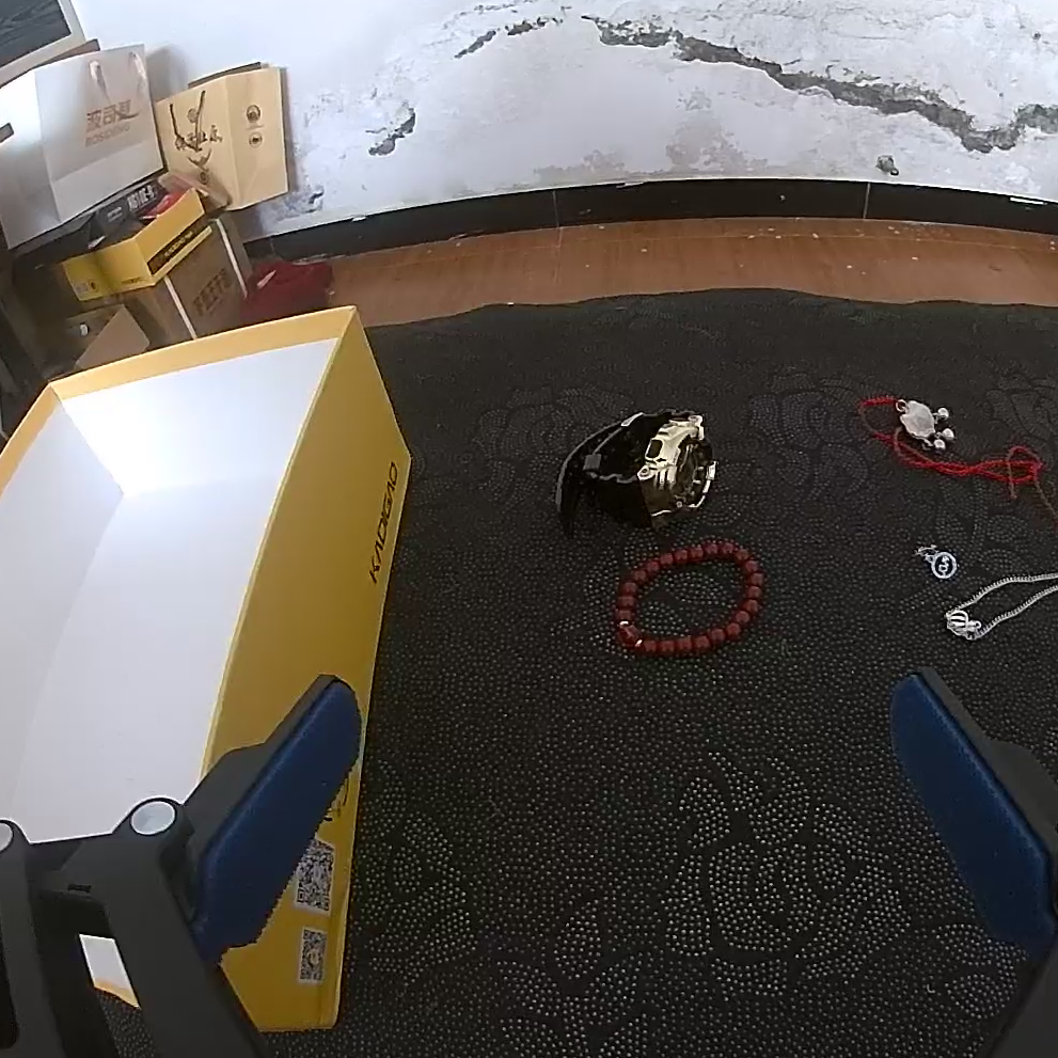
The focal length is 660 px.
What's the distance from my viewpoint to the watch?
305 millimetres
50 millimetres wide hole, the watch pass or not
no
